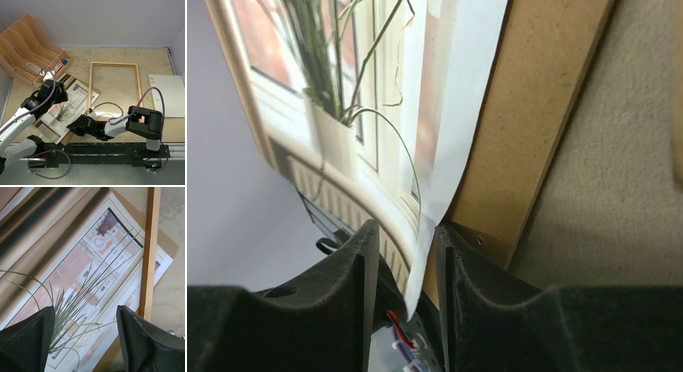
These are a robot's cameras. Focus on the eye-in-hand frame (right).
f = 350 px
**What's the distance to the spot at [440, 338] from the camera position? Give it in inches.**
around 9.6 in

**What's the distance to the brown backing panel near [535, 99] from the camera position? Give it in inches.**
around 3.3 in

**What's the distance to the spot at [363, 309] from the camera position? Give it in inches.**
around 3.7 in

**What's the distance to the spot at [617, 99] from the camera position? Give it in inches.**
around 2.7 in

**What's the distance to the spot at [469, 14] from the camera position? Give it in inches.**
around 3.4 in

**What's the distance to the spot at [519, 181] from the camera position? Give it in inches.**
around 4.0 in

